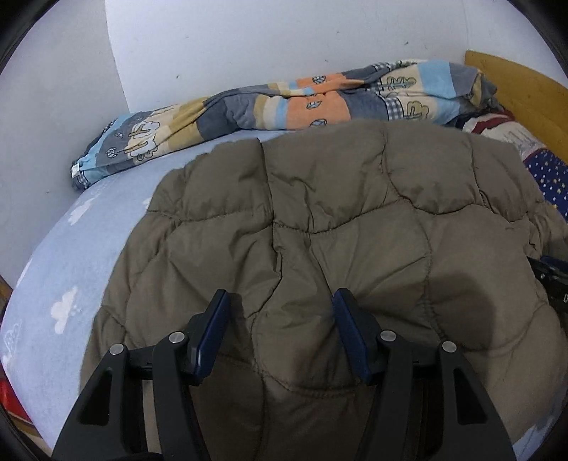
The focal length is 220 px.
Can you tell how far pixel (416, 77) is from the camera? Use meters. Pixel (416, 77) sits about 0.475 m away.
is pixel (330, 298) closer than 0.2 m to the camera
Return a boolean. True
